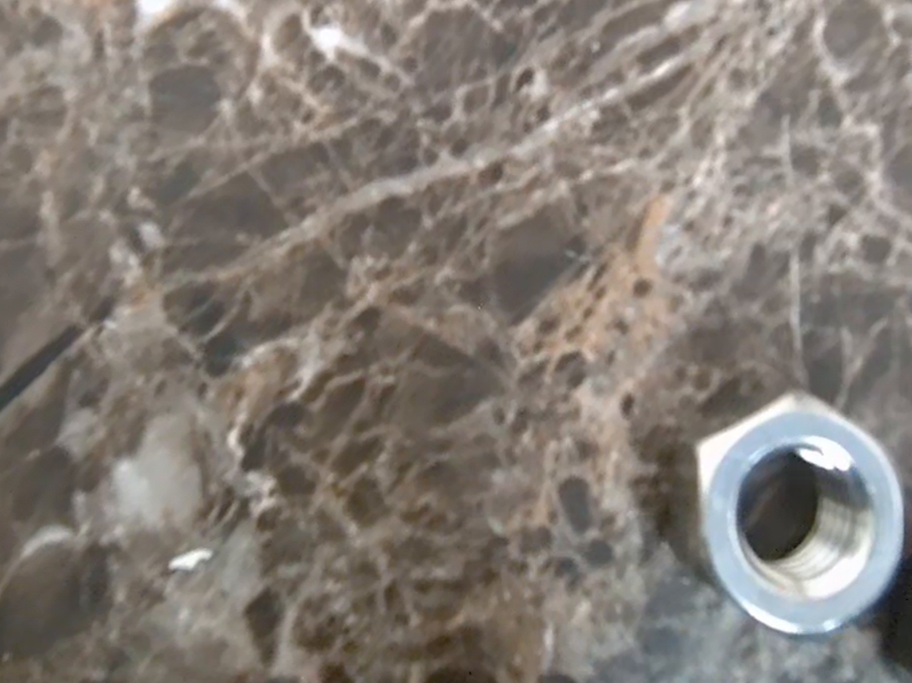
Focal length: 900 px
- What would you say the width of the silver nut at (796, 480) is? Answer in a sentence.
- The silver nut at (796, 480) measures 2.2 cm across.
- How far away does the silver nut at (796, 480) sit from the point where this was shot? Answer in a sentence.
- Along the camera's viewing axis, the silver nut at (796, 480) is 10.1 cm out.
